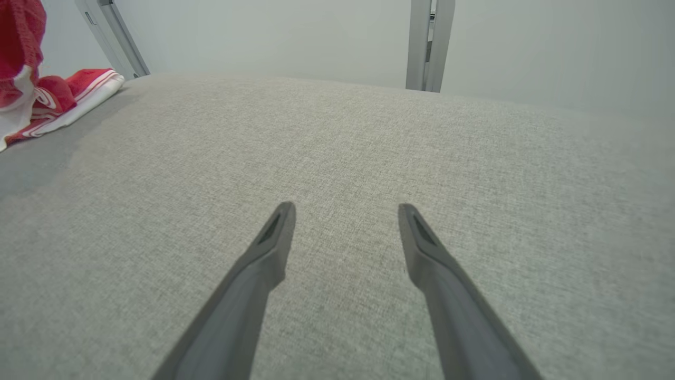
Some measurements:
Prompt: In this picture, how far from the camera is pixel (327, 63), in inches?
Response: about 24.9in

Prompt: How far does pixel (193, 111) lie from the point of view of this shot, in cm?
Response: about 28.7cm

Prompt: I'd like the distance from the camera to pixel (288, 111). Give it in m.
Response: about 0.263m

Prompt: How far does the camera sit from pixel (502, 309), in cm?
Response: about 10.7cm

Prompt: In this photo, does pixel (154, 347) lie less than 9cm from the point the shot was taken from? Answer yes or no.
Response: no

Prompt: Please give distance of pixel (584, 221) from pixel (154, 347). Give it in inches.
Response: about 8.6in

